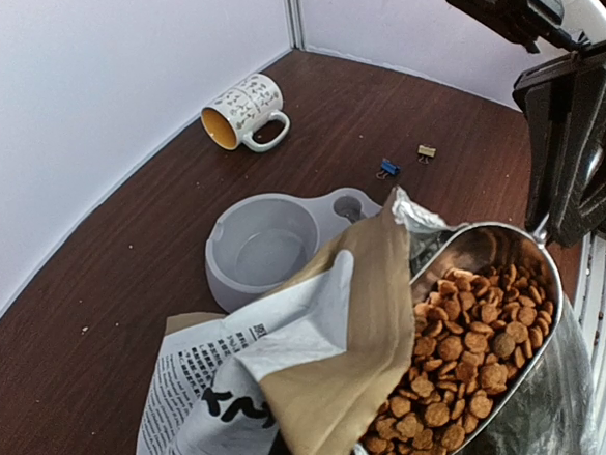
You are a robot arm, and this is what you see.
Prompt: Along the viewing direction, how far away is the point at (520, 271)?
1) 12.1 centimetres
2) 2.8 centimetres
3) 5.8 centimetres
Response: 1) 12.1 centimetres

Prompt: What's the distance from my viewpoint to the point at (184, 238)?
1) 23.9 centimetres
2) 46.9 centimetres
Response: 2) 46.9 centimetres

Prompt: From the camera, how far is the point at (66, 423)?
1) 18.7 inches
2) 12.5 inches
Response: 2) 12.5 inches

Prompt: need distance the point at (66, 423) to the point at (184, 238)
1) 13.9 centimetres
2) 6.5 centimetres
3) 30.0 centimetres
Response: 3) 30.0 centimetres

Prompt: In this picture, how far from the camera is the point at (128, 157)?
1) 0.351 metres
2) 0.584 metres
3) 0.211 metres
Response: 2) 0.584 metres

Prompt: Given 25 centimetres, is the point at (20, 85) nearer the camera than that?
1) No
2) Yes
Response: 1) No

